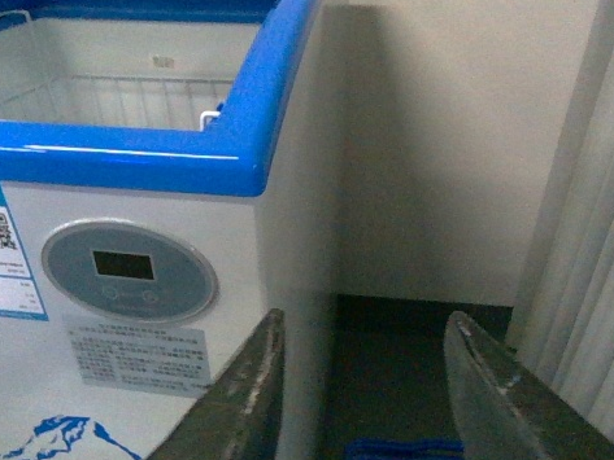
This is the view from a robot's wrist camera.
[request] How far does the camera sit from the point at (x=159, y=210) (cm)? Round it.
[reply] 28 cm.
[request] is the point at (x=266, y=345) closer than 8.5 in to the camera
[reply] Yes.
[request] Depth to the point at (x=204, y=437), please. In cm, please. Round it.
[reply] 7 cm.
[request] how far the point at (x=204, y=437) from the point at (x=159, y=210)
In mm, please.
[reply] 227 mm.
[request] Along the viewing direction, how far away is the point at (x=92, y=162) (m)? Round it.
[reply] 0.27 m.
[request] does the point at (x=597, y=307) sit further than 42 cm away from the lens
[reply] Yes.
